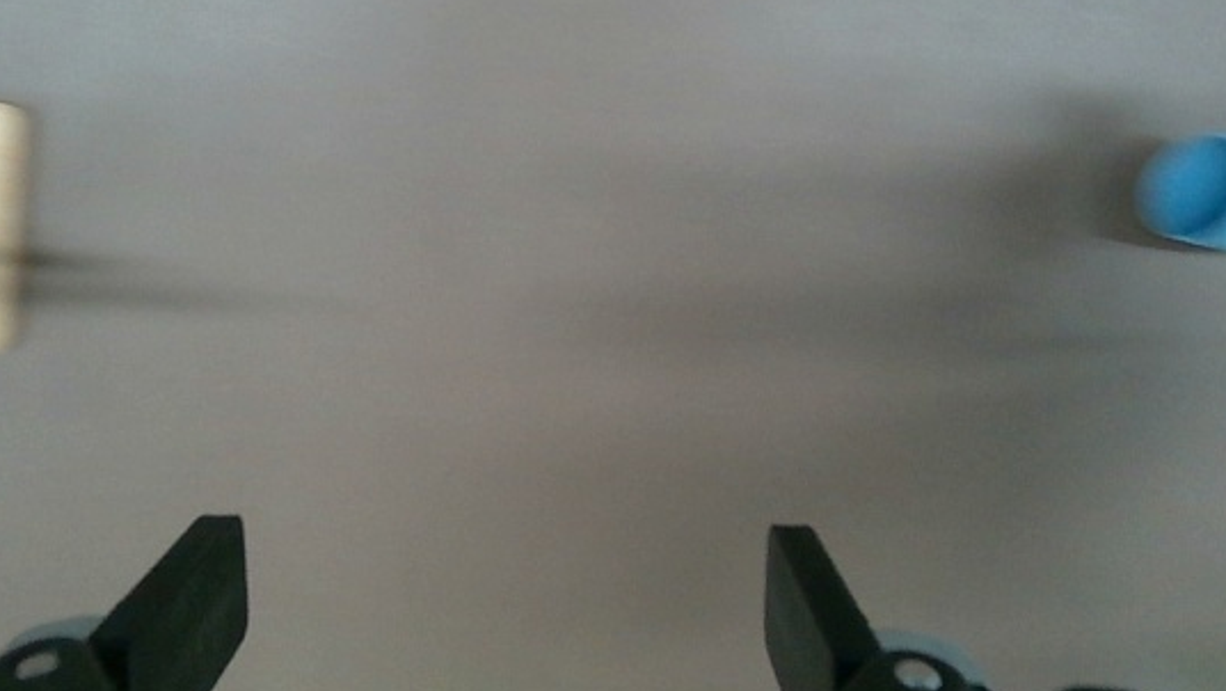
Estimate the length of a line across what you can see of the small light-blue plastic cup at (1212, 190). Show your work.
Physical size ≈ 8.0 cm
Edge pixels: (1212, 136), (1212, 248)
Apparent size = 248 − 136 = 112 px
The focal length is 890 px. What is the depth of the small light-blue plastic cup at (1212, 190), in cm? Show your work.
Distance from the camera = focal length × physical size ÷ apparent size = 890 × 8.0 ÷ 112 = 63.6 cm
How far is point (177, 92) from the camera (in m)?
0.554
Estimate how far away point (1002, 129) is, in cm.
62.7
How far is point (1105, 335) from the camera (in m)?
0.668
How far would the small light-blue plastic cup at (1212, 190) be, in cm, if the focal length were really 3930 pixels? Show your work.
Distance from the camera = focal length × physical size ÷ apparent size = 3930 × 8.0 ÷ 112 = 280.7 cm
